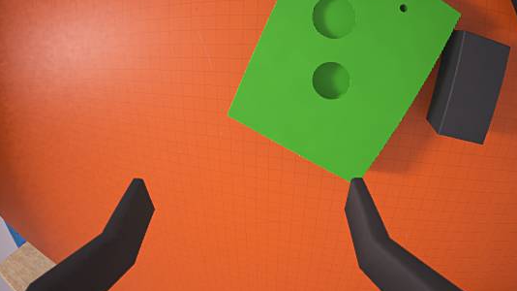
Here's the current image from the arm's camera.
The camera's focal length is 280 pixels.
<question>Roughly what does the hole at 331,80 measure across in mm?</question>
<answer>24 mm</answer>
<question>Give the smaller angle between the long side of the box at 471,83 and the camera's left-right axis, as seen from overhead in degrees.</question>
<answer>84°</answer>
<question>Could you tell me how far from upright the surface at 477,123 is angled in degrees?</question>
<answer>90°</answer>
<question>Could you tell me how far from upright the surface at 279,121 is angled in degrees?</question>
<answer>90°</answer>
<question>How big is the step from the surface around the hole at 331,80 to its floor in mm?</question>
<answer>8 mm</answer>
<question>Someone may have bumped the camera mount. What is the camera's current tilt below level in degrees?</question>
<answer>60°</answer>
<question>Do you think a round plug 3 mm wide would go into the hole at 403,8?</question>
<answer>yes</answer>
